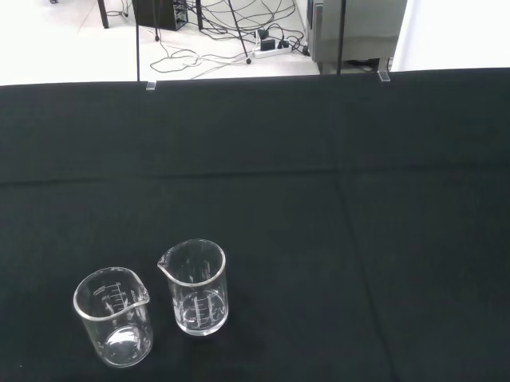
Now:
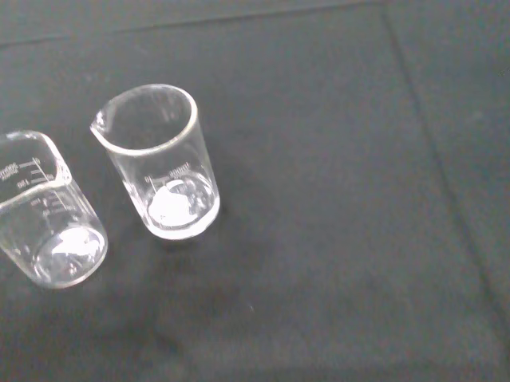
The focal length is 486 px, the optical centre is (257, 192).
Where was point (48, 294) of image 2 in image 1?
[114, 373]
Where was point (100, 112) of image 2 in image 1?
[164, 255]
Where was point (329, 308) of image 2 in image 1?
out of view
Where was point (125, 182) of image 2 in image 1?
[174, 298]
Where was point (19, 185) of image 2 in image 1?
[103, 298]
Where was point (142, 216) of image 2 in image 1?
[179, 320]
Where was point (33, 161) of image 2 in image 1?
[116, 284]
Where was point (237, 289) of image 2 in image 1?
[241, 370]
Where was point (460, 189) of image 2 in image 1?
[380, 306]
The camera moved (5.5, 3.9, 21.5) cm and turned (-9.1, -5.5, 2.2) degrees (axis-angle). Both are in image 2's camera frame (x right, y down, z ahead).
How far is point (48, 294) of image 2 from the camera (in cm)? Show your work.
In image 1: (114, 373)
Lens distortion: small
Corrected for the turn = (114, 373) rotated by (9.1, 5.5, -2.2) degrees = (174, 290)
Disparity in x = 174 - 48 = 126 px
Pixels from centre = 174 - 257 = -83 px
Depth = (focal length * move right - pixels from centre * move ahead) / disparity = (486 * 5.5 - (-83) * 21.5) / 126 = (2673 - (-1784.5)) / 126 = 4457.5 / 126 = 35.4 cm
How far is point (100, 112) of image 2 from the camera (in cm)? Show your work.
In image 1: (164, 255)
Lens distortion: small
Corrected for the turn = (164, 255) rotated by (9.1, 5.5, -2.2) degrees = (213, 180)
Disparity in x = 213 - 100 = 113 px
Pixels from centre = 213 - 257 = -44 px
Depth = (focal length * move right - pixels from centre * move ahead) / disparity = (486 * 5.5 - (-44) * 21.5) / 113 = (2673 - (-946)) / 113 = 3619 / 113 = 32.0 cm
